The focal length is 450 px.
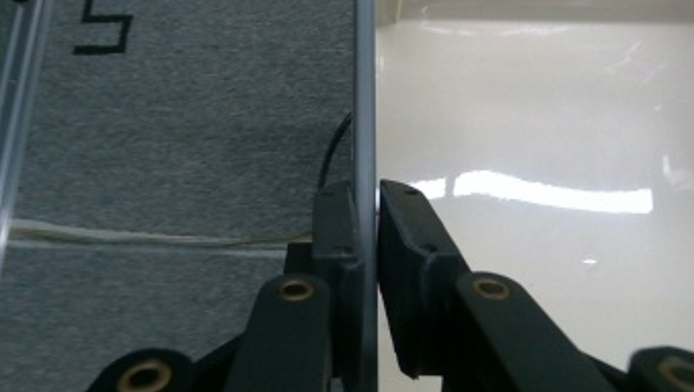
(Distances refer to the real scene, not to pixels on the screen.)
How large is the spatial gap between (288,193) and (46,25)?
2.296ft

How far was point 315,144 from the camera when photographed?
910mm

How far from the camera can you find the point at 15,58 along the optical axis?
95.4 centimetres

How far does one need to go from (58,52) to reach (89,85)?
12.0 cm

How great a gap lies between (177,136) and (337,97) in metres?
0.345

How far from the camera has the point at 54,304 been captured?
0.831 m

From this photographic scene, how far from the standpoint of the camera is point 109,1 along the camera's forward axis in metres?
0.996

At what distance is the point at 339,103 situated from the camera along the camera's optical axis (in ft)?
3.061

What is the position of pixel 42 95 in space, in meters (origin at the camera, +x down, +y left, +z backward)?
(-0.220, 0.668, -0.938)

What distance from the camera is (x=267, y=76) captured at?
0.946m

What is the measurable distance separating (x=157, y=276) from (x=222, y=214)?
170mm

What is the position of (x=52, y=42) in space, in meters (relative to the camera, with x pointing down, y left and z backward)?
(-0.349, 0.668, -0.969)

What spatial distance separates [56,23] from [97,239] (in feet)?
1.724

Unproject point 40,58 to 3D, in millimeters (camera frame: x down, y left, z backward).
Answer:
(-309, 689, -959)

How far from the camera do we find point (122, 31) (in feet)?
3.202

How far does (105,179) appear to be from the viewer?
89.1cm

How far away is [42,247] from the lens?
2.816ft

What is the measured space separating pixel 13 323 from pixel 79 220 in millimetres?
223
